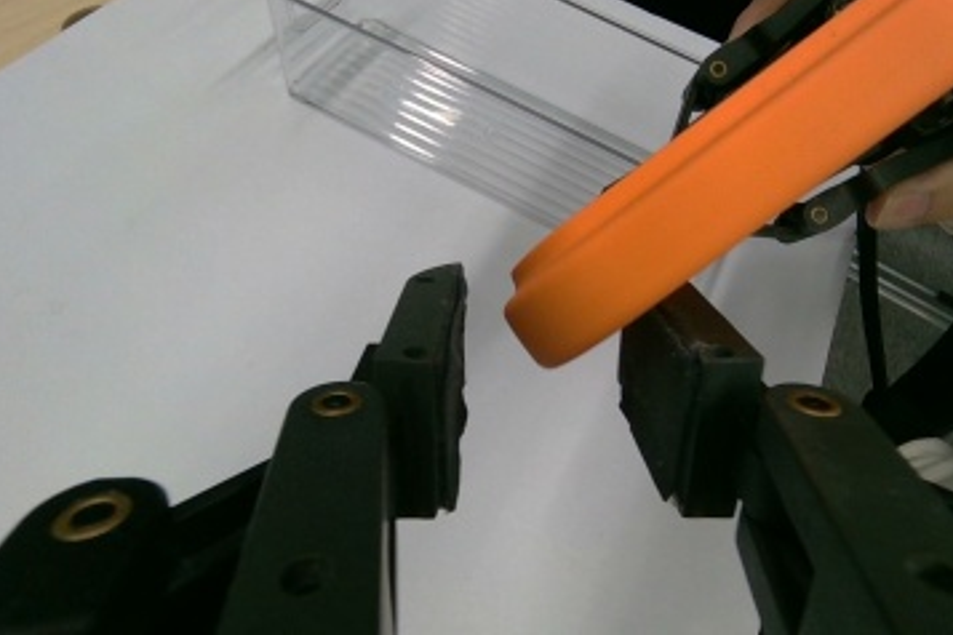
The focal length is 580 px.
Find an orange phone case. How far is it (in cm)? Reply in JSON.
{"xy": [900, 44], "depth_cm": 7.4}
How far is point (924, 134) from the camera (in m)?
0.17
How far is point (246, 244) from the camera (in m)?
0.30
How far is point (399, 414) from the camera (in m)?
0.08
